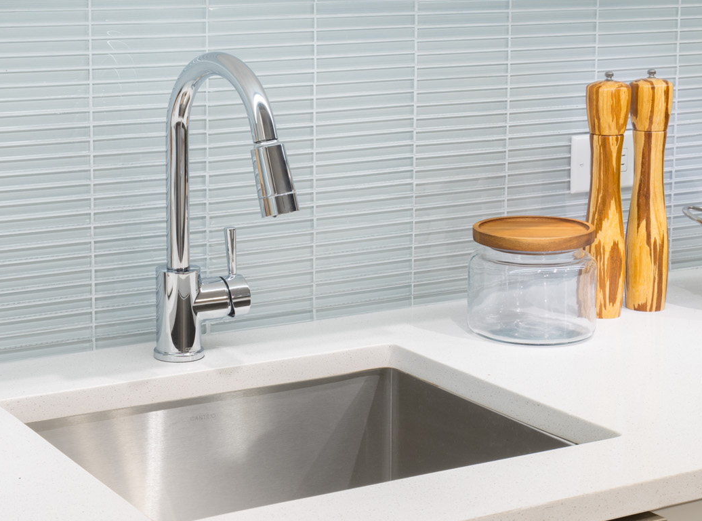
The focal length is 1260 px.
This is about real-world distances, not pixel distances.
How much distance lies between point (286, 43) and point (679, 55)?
2.23 ft

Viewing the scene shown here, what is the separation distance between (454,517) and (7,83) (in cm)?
77

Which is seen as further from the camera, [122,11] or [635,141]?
[635,141]

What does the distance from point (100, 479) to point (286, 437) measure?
254 millimetres

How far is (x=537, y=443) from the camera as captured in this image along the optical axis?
1401 millimetres

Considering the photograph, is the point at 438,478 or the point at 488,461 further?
the point at 488,461

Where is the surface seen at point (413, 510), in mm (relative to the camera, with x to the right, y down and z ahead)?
(54, 218, 1094)

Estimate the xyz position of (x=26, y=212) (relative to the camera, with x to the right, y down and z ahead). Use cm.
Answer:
(-40, -6, 152)

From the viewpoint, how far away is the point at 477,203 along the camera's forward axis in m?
1.88

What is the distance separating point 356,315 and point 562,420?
1.60ft

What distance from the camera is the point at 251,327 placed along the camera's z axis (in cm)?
171

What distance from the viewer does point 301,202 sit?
1.72 m

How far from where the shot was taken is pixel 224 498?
155 centimetres

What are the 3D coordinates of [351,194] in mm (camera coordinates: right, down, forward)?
(0, -91, 1761)

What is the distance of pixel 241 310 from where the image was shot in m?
1.57

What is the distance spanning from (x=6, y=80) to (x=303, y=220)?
1.47 feet

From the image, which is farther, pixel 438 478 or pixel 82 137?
pixel 82 137

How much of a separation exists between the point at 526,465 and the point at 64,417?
21.7 inches

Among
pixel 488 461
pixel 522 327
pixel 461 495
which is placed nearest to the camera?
pixel 461 495

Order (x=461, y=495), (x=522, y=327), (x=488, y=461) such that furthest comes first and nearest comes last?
(x=522, y=327) → (x=488, y=461) → (x=461, y=495)

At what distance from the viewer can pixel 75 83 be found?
5.02ft

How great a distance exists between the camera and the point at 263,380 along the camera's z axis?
1.58 meters

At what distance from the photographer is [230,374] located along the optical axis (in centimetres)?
155
